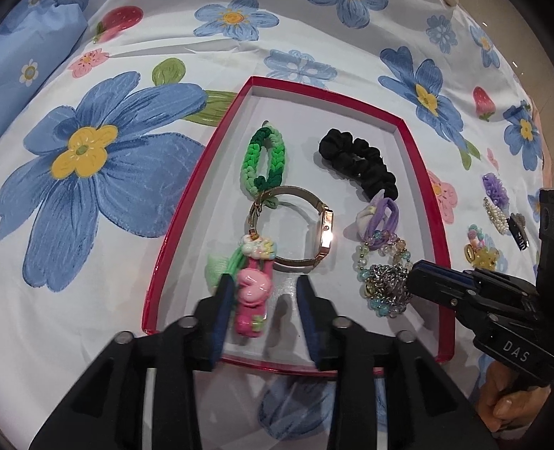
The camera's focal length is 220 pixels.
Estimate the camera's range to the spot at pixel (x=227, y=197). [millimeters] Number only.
164
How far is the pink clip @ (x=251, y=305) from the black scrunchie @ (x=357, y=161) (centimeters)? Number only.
15.7
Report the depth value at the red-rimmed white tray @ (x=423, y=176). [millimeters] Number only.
194
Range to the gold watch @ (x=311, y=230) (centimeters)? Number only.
16.7
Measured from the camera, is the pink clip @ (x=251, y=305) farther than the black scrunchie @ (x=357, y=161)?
no
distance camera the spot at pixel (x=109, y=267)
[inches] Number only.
4.5
